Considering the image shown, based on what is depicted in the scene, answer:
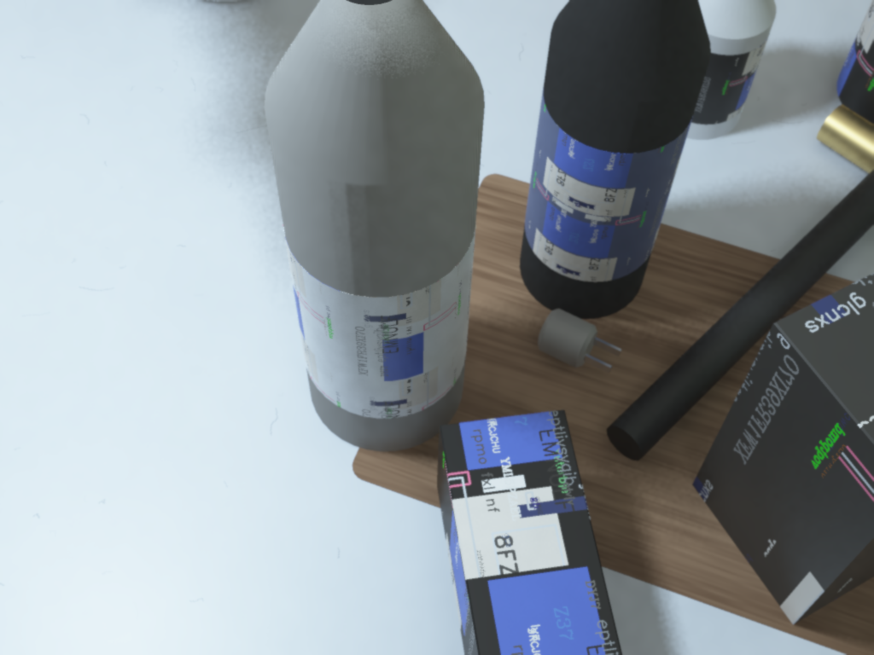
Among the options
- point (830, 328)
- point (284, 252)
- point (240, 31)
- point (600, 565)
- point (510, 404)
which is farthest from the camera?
point (240, 31)

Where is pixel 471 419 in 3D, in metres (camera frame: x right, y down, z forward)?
(0.019, 0.052, 0.642)

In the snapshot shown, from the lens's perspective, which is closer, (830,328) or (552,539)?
(830,328)

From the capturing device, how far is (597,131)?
543 millimetres

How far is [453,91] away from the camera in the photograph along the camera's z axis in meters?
0.433

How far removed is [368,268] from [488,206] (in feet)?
0.836

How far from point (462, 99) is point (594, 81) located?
0.106m

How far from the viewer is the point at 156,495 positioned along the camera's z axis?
0.615 metres

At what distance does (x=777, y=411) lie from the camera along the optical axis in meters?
0.508

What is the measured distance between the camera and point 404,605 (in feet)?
1.921

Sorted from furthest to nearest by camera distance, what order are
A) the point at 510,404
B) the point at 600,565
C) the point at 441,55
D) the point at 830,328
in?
1. the point at 510,404
2. the point at 600,565
3. the point at 830,328
4. the point at 441,55

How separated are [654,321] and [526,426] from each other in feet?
0.513

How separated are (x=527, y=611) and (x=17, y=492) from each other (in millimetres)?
289

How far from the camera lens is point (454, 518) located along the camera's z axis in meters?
0.536

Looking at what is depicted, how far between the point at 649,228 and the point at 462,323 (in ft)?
0.418

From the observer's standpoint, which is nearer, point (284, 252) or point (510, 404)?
point (510, 404)

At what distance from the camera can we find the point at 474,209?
496 millimetres

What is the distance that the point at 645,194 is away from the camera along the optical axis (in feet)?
1.914

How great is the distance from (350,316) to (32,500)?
0.225 meters

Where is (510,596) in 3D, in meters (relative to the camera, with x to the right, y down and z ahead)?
(0.033, 0.121, 0.513)

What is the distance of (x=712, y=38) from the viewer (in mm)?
682

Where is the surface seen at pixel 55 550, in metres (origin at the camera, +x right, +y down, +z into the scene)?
(-0.200, 0.117, 0.598)

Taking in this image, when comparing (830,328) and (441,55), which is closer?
(441,55)
